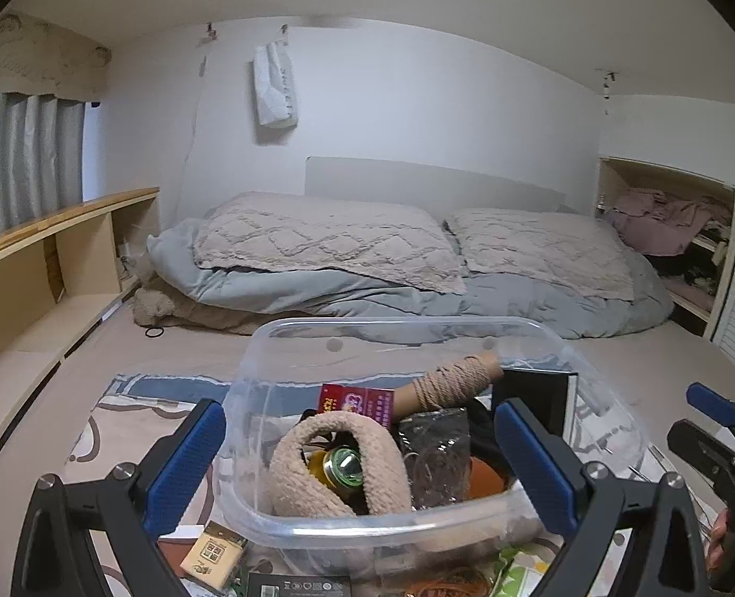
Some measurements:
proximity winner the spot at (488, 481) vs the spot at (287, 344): The spot at (488, 481).
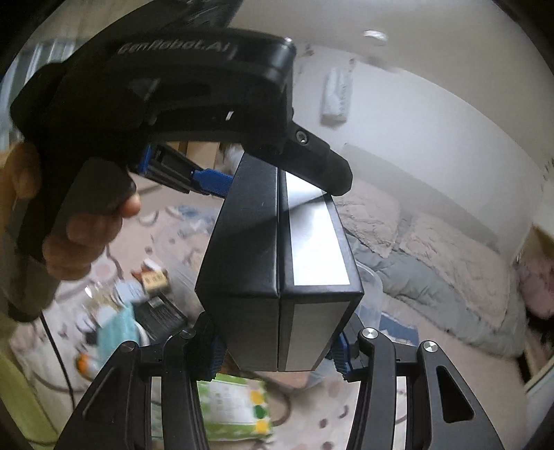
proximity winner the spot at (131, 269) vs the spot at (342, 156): The spot at (131, 269).
